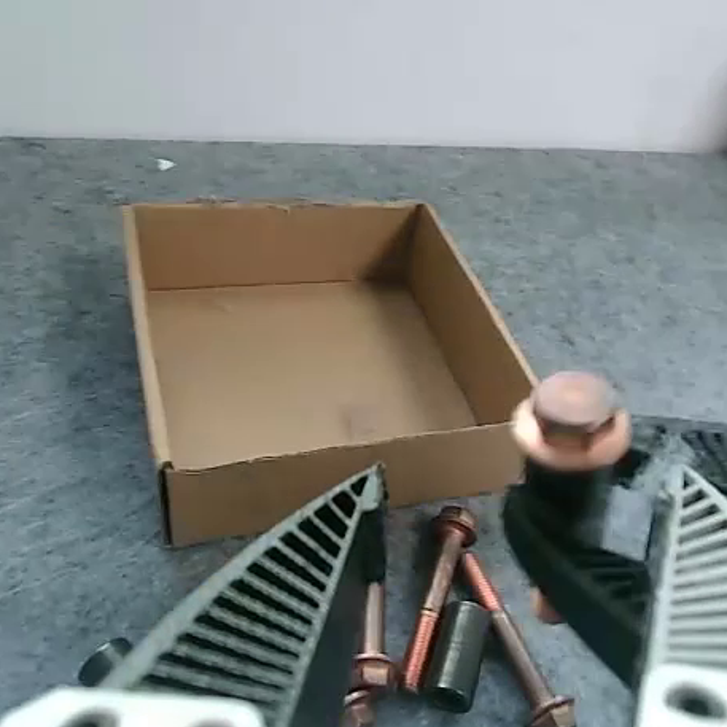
How far is the box seen at (317, 471) to the bolt seen at (571, 422) in meters?
0.151

What's the physical length of the loose sleeve seen at (460, 656) in meters?
0.036

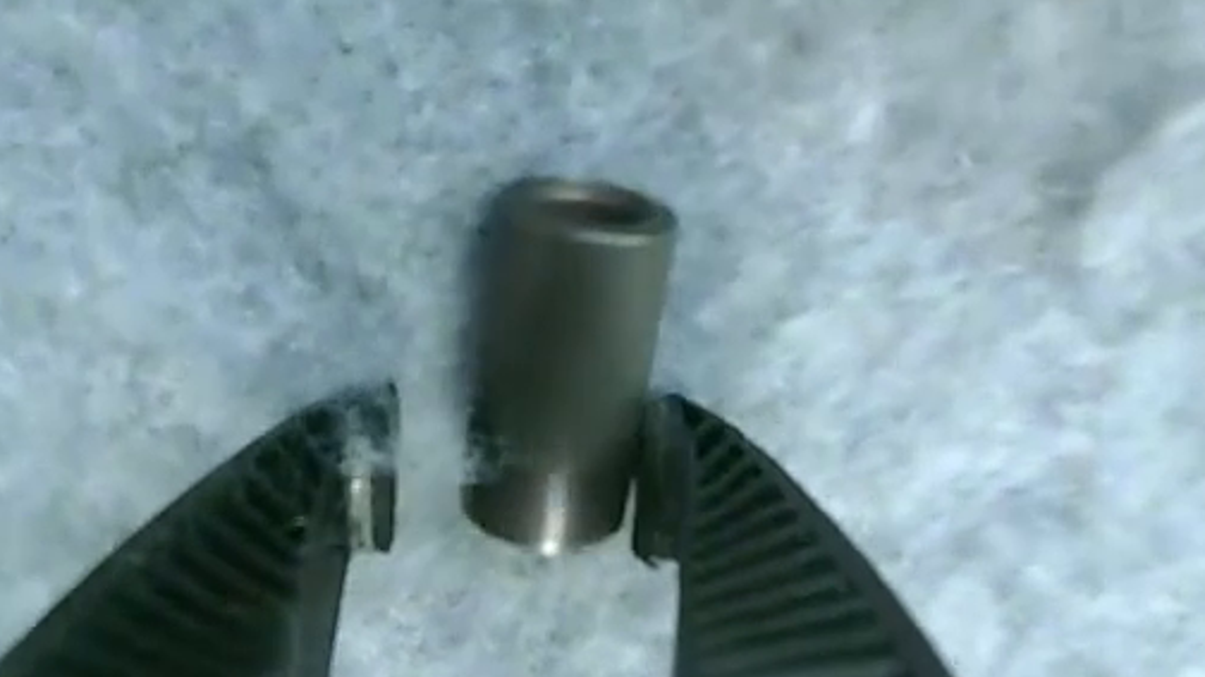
What's the physical length of the black sleeve seen at (565, 348) in meters?
0.038

